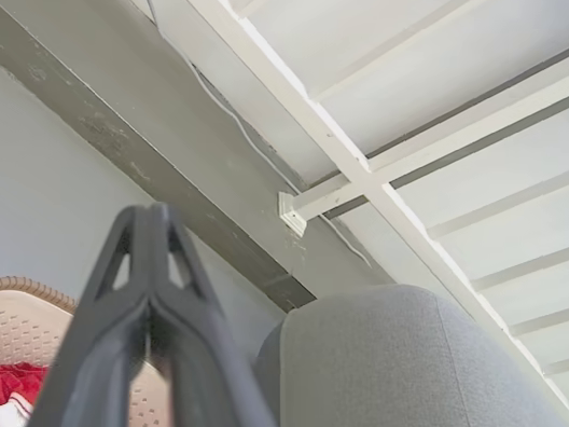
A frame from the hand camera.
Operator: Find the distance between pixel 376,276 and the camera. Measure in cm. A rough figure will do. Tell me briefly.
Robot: Looking through the camera, pixel 376,276 is about 135 centimeters away.
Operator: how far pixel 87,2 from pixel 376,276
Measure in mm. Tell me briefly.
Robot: The direct distance between pixel 87,2 and pixel 376,276 works out to 906 millimeters.
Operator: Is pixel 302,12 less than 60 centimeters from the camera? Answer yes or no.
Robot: no
